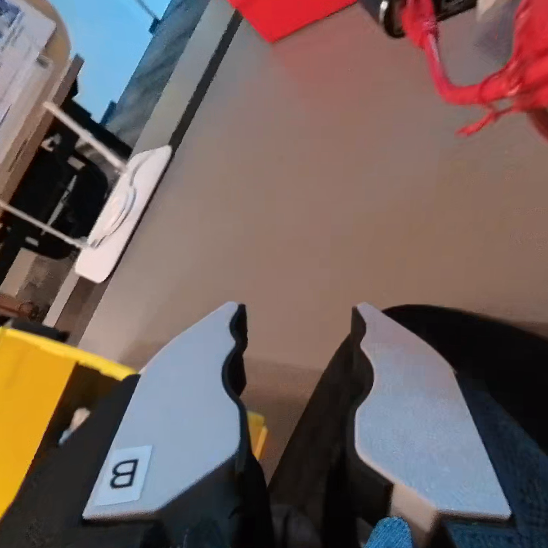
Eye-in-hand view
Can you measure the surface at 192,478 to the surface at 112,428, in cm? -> 2.4 cm.
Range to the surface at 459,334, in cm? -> 15.8 cm.
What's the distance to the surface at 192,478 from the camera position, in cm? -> 6.3 cm.
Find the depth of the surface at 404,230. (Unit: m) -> 0.231 m.
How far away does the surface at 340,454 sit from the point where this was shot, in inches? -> 6.4 in.
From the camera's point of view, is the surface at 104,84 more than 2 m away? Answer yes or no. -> Yes.
